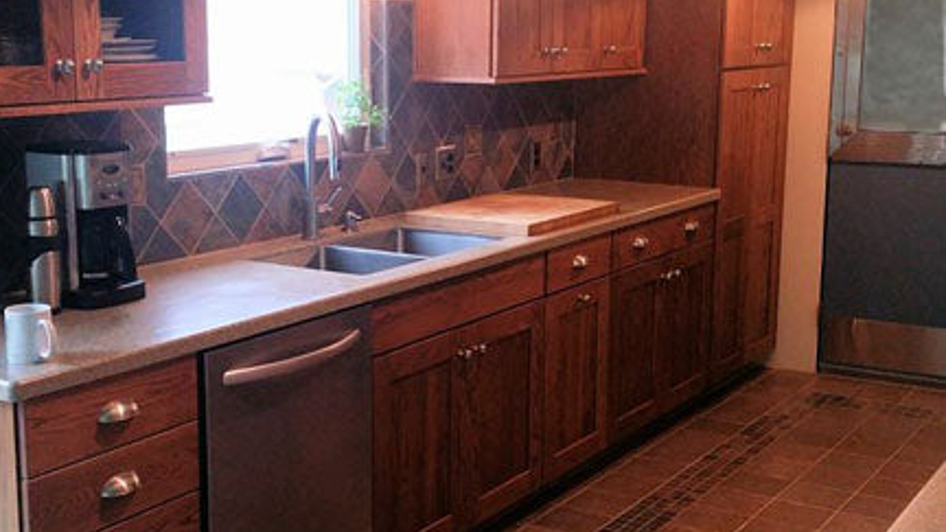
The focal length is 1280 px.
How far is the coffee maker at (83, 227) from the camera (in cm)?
290.2
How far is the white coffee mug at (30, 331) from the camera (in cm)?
241.4
